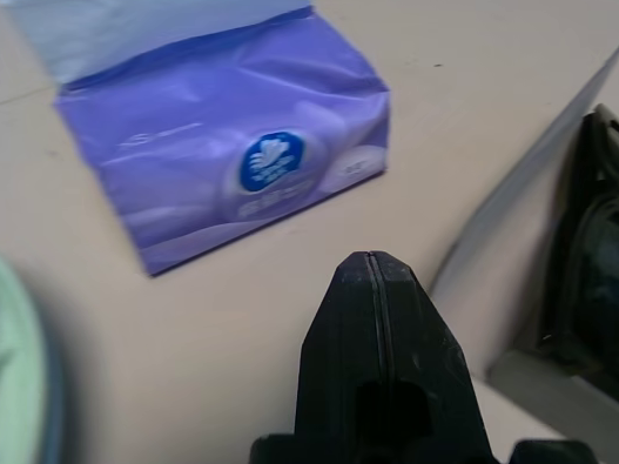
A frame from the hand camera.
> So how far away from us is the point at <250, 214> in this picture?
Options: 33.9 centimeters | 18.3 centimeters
18.3 centimeters
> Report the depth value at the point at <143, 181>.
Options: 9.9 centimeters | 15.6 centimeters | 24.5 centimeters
15.6 centimeters
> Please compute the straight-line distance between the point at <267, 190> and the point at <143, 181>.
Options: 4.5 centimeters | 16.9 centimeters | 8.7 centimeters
4.5 centimeters
